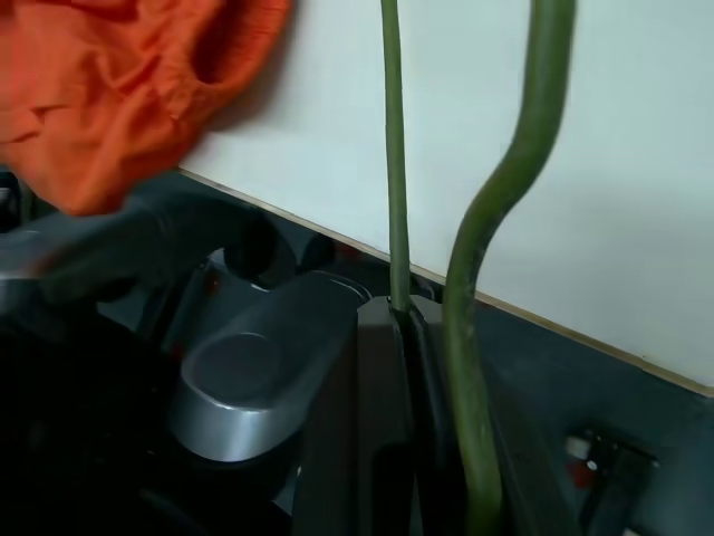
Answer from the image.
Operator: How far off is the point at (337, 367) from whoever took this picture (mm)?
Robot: I'd say 70 millimeters.
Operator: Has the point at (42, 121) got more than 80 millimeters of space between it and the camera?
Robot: Yes
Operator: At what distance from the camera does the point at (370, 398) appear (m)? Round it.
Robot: Around 0.06 meters.
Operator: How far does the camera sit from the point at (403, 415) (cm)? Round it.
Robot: 6 centimeters, roughly.
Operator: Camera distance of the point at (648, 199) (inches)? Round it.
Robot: The depth is 5 inches.
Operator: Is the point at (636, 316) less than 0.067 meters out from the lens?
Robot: No
